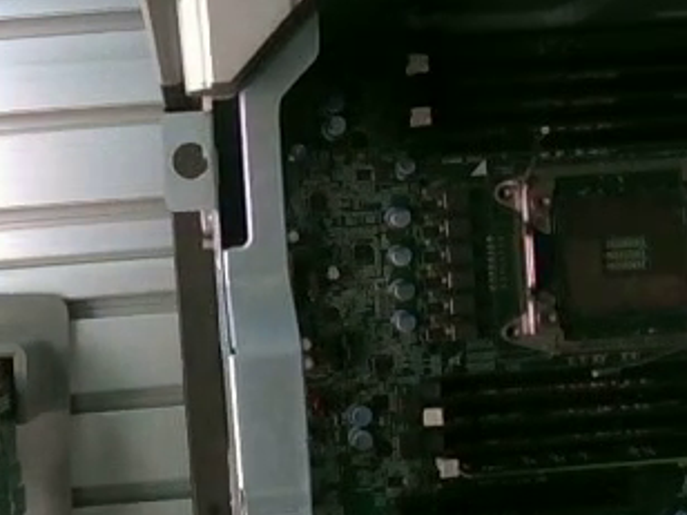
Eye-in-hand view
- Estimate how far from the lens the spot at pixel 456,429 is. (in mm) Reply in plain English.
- The camera is separated from the spot at pixel 456,429 by 353 millimeters.
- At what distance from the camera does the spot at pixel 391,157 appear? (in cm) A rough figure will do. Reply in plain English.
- In this image, the depth of the spot at pixel 391,157 is roughly 36 centimeters.
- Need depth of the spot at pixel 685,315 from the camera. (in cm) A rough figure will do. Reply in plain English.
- The camera sees the spot at pixel 685,315 at a depth of 37 centimeters.
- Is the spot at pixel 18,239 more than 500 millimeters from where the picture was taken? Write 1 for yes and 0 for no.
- 0
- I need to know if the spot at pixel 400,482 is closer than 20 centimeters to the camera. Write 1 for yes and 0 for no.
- 0
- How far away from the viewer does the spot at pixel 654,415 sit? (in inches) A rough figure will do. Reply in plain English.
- The distance between the lens and the spot at pixel 654,415 is 15 inches.
